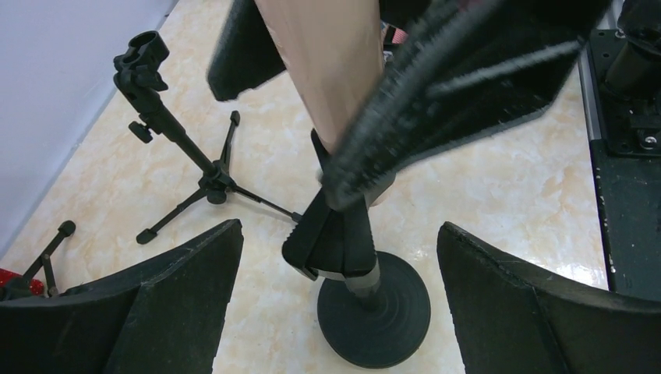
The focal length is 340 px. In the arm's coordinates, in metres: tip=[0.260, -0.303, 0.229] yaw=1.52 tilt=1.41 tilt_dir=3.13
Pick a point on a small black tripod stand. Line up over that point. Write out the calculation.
Small black tripod stand: pixel (139, 81)
Going straight down, the gripper lands at: (382, 315)
Offset right in the picture ≈ -0.166 m
Offset up in the picture ≈ 0.151 m
Picture right, in the arm's axes = (cos(yaw), sin(yaw)) = (cos(1.52), sin(1.52)) = (0.051, 0.999)
Picture up, in the arm's axes = (-sin(yaw), cos(yaw)) = (-0.999, 0.051)
Move = offset right × picture right + offset up × picture up = -0.166 × (0.051, 0.999) + 0.151 × (-0.999, 0.051) = (-0.159, -0.158) m
New position = tip + move = (0.260, -0.303) + (-0.159, -0.158) = (0.101, -0.461) m
Distance to move = √((-0.159)² + (-0.158)²) = 0.224 m
Lined up before the move (within 0.02 m)? 0.224 ≥ 0.02, so no
